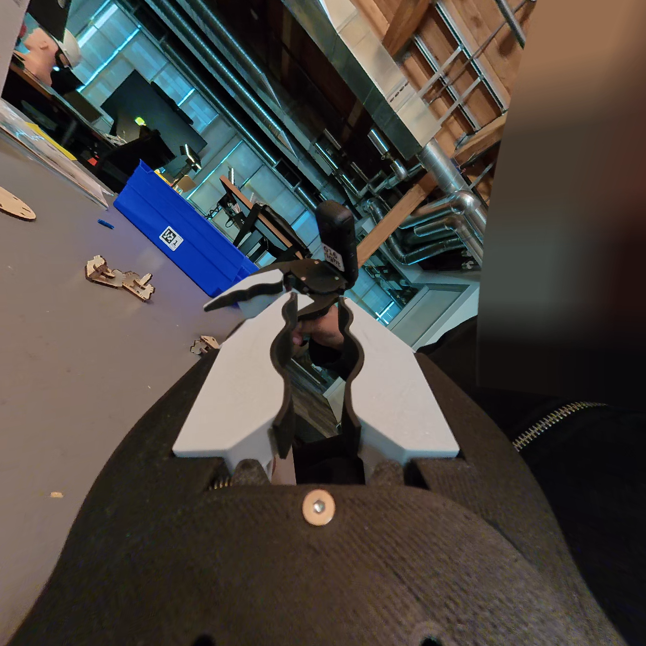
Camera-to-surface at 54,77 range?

352.2 centimetres.

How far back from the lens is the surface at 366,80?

235.4 centimetres.

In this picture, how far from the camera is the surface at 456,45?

243.9 centimetres.

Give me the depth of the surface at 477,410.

7.4 centimetres.

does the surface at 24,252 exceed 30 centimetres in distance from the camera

No.

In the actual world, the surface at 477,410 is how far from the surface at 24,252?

29.7 centimetres.

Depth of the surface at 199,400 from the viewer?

7.6 centimetres.

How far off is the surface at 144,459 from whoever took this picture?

6.2 centimetres.

